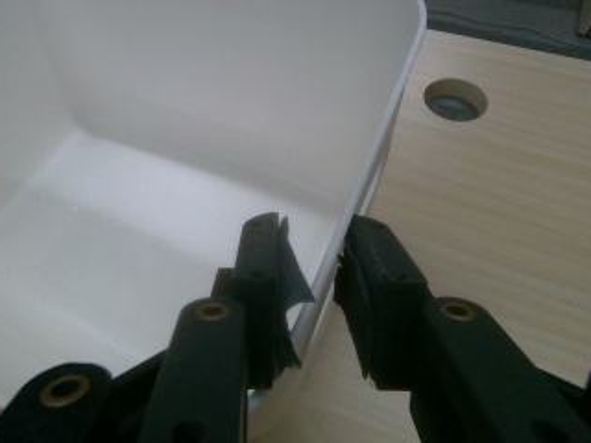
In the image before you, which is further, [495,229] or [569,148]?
[569,148]

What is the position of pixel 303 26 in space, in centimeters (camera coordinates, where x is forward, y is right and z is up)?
(19.9, 0.4, 9.7)

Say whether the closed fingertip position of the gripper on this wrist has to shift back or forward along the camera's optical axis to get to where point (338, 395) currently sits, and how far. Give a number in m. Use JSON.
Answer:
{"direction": "forward", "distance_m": 0.103}

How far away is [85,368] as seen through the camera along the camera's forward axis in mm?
59

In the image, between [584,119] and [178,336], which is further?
[584,119]

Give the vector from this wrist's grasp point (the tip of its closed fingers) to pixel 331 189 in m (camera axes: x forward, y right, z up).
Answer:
(0.146, 0.019, 0.027)

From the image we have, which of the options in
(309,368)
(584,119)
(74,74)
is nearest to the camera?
(309,368)

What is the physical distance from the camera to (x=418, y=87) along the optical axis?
0.334 m

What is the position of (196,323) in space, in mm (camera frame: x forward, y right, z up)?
(65, -16, -17)

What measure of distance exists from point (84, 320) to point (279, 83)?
180 millimetres

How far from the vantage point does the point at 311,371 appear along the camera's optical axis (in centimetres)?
22.1

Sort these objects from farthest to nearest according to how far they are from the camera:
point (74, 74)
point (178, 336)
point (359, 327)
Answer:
point (74, 74)
point (359, 327)
point (178, 336)

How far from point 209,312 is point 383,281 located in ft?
0.104

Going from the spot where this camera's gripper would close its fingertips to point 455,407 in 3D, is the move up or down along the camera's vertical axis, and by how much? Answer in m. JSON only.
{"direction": "down", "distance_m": 0.020}

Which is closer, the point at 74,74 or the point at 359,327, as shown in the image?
the point at 359,327

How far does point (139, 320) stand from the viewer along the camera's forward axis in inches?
9.06

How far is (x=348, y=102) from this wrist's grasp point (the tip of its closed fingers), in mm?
128

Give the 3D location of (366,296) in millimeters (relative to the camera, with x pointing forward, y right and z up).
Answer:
(80, 14, -15)

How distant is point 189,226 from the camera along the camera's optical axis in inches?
10.29

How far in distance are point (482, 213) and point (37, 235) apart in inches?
11.69

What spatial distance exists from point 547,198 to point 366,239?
0.245 metres

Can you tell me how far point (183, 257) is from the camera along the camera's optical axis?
25.0 centimetres

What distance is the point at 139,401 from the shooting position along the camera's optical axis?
0.206 ft

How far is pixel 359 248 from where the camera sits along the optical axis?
0.290ft

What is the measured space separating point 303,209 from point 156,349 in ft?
0.405

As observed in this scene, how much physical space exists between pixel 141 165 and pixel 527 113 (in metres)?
0.296

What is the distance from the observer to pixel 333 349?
0.228 metres
